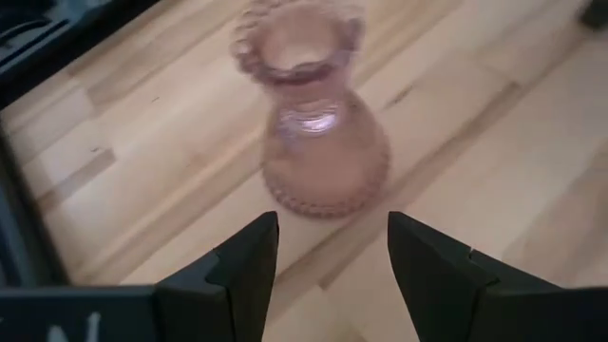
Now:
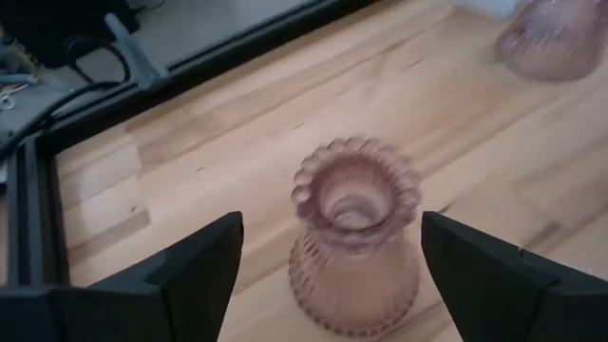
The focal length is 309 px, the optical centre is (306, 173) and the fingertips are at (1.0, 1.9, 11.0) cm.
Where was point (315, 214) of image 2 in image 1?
[262, 68]
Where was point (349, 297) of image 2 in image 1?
[323, 175]
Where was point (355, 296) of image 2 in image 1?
[329, 174]
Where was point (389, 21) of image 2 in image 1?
out of view
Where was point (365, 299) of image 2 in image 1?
[339, 177]
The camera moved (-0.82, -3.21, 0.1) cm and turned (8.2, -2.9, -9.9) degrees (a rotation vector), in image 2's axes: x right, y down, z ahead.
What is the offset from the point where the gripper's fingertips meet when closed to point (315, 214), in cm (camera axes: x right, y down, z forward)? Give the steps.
Match in image 1: (262, 68)
Lens distortion: small
Corrected for the turn = (262, 68) rotated by (-8.2, 2.9, 9.9) degrees = (293, 111)
Disparity in y = 111 − 214 = -103 px
Pixels from centre = 111 − 173 = -62 px
Depth = (focal length × move down − pixels from centre × move ahead) ÷ disparity = (309 × (-3.21) − (-62) × 0.1) ÷ (-103) = (-991.89 − (-6.2)) ÷ (-103) = -985.69 ÷ (-103) = 9.6 cm
Right of the camera = (x − centre x) × depth ÷ focal length = (315 − 306) × 9.6 ÷ 309 = 0.3 cm
Down from the camera = (y − centre y) × depth ÷ focal length = (214 − 173) × 9.6 ÷ 309 = 1.3 cm
Offset = (right, down, depth) − fingertips = (0.3, 1.3, 9.6) − (1.0, 1.9, 11.0) = (-0.7, -0.6, -1.4) cm
Would closing now pinch that exact spot? maybe
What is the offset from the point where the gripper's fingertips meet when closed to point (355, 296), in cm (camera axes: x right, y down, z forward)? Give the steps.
Match in image 1: (329, 174)
Lens distortion: small
Corrected for the turn = (329, 174) rotated by (-8.2, 2.9, 9.9) degrees = (341, 224)
Disparity in y = 224 − 296 = -72 px
Pixels from centre = 224 − 173 = 51 px
Depth = (focal length × move down − pixels from centre × move ahead) ÷ disparity = (309 × (-3.21) − 51 × 0.1) ÷ (-72) = (-991.89 − 5.1) ÷ (-72) = -996.99 ÷ (-72) = 13.8 cm
Right of the camera = (x − centre x) × depth ÷ focal length = (355 − 306) × 13.8 ÷ 309 = 2.2 cm
Down from the camera = (y − centre y) × depth ÷ focal length = (296 − 173) × 13.8 ÷ 309 = 5.5 cm
Offset = (right, down, depth) − fingertips = (2.2, 5.5, 13.8) − (1.0, 1.9, 11.0) = (1.2, 3.6, 2.8) cm
Would closing now pinch that exact spot? no
